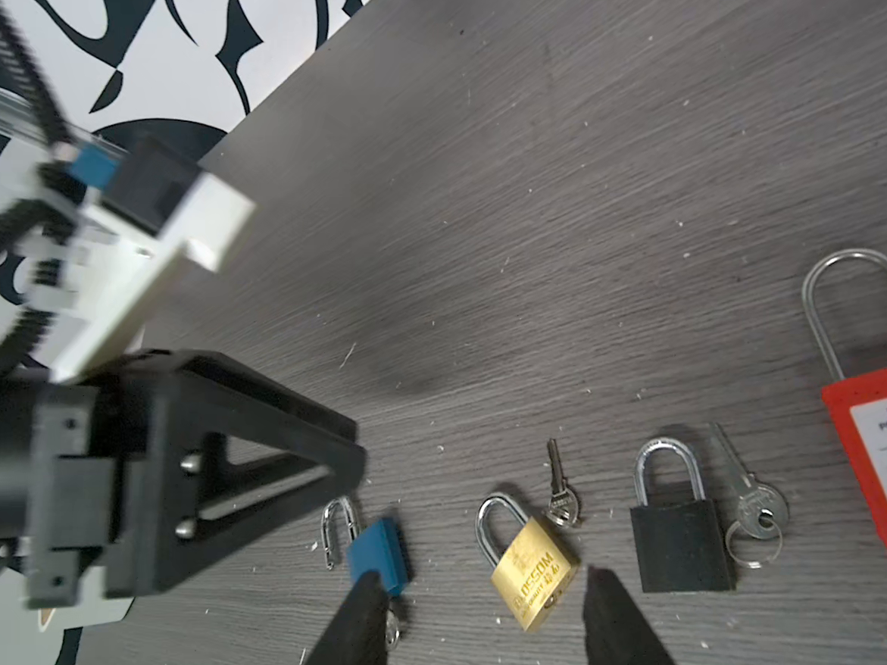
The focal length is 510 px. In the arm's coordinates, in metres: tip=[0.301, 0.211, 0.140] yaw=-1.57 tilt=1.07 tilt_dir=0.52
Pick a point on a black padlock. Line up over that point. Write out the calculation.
Black padlock: at (684, 562)
Where the gripper would land: (706, 565)
Offset right in the image ~ -0.008 m
Offset up in the image ~ 0.001 m
Image right, in the arm's axes = (cos(yaw), sin(yaw)) = (cos(-1.57), sin(-1.57)) = (0.001, -1.000)
Image up, in the arm's axes = (-sin(yaw), cos(yaw)) = (1.000, 0.001)
Move = offset right * image right + offset up * image up = -0.008 * (0.001, -1.000) + 0.001 * (1.000, 0.001) = (0.001, 0.008) m
Target = tip + move = (0.301, 0.211) + (0.001, 0.008) = (0.302, 0.219) m
Length of the move = sqrt(0.001**2 + 0.008**2) = 0.008 m
Lined up before the move (within 0.02 m)? 0.008 < 0.02, so yes
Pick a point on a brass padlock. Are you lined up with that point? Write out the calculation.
Brass padlock: at (532, 575)
Where the gripper would land: (706, 565)
Offset right in the image ~ -0.074 m
Offset up in the image ~ -0.005 m
Image right, in the arm's axes = (cos(yaw), sin(yaw)) = (cos(-1.57), sin(-1.57)) = (0.001, -1.000)
Image up, in the arm's axes = (-sin(yaw), cos(yaw)) = (1.000, 0.001)
Move = offset right * image right + offset up * image up = -0.074 * (0.001, -1.000) + (-0.005) * (1.000, 0.001) = (-0.005, 0.074) m
Target = tip + move = (0.301, 0.211) + (-0.005, 0.074) = (0.296, 0.285) m
Length of the move = sqrt((-0.005)**2 + 0.074**2) = 0.074 m
Lined up (within 0.02 m)? 0.074 >= 0.02, so no
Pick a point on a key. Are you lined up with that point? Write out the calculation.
Key: at (563, 512)
Where the gripper would land: (706, 565)
Offset right in the image ~ -0.063 m
Offset up in the image ~ 0.018 m
Image right, in the arm's axes = (cos(yaw), sin(yaw)) = (cos(-1.57), sin(-1.57)) = (0.001, -1.000)
Image up, in the arm's axes = (-sin(yaw), cos(yaw)) = (1.000, 0.001)
Move = offset right * image right + offset up * image up = -0.063 * (0.001, -1.000) + 0.018 * (1.000, 0.001) = (0.018, 0.063) m
Target = tip + move = (0.301, 0.211) + (0.018, 0.063) = (0.319, 0.274) m
Length of the move = sqrt(0.018**2 + 0.063**2) = 0.066 m
Lined up (within 0.02 m)? 0.066 >= 0.02, so no
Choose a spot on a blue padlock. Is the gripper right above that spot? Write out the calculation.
Blue padlock: at (376, 553)
Where the gripper would land: (706, 565)
Offset right in the image ~ -0.170 m
Offset up in the image ~ 0.002 m
Image right, in the arm's axes = (cos(yaw), sin(yaw)) = (cos(-1.57), sin(-1.57)) = (0.001, -1.000)
Image up, in the arm's axes = (-sin(yaw), cos(yaw)) = (1.000, 0.001)
Move = offset right * image right + offset up * image up = -0.170 * (0.001, -1.000) + 0.002 * (1.000, 0.001) = (0.002, 0.170) m
Target = tip + move = (0.301, 0.211) + (0.002, 0.170) = (0.303, 0.381) m
Length of the move = sqrt(0.002**2 + 0.170**2) = 0.170 m
Lined up (within 0.02 m)? 0.170 >= 0.02, so no
